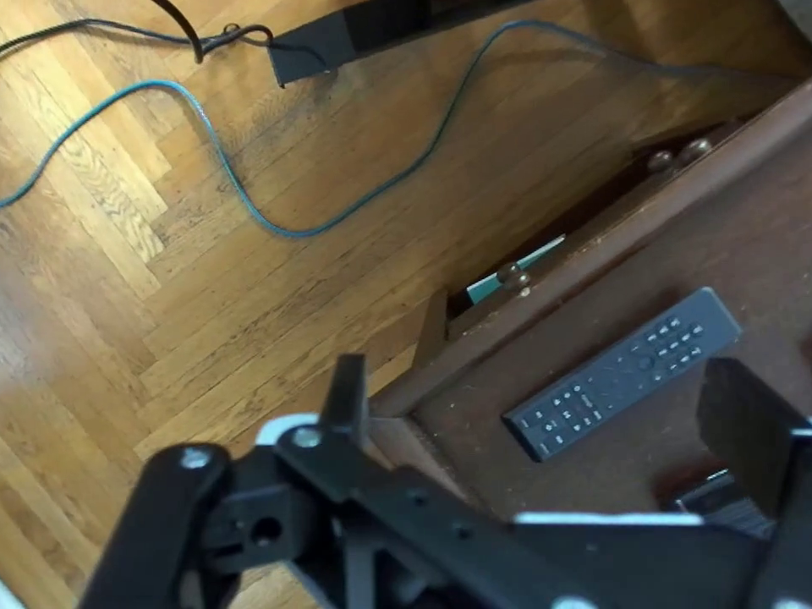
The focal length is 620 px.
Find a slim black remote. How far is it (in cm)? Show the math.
Location: (622, 375)
Edge pixels: (520, 441), (726, 309)
Apparent span = sqrt((726 - 520)**2 + (441 - 309)**2) = 245 px
Physical span ~ 17.6 cm
Depth = focal length * physical span / apparent span = 620 * 17.6 / 245 = 44.5 cm
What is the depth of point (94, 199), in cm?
115.4
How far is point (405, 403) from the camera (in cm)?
46.6
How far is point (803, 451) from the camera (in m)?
0.119
